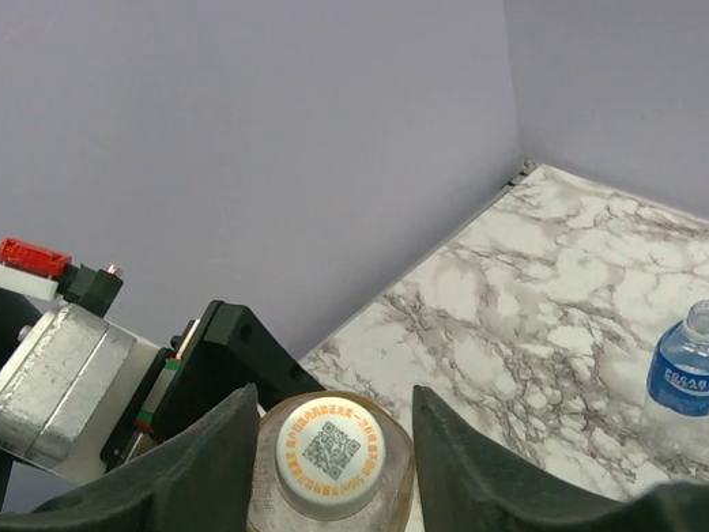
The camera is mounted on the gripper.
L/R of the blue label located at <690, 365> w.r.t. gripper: Right.
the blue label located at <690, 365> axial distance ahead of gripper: 0.174 m.
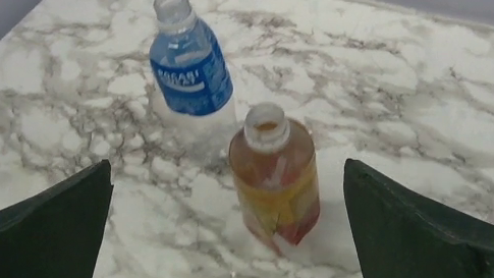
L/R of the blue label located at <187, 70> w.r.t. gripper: Left.
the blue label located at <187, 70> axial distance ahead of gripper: 0.157 m.
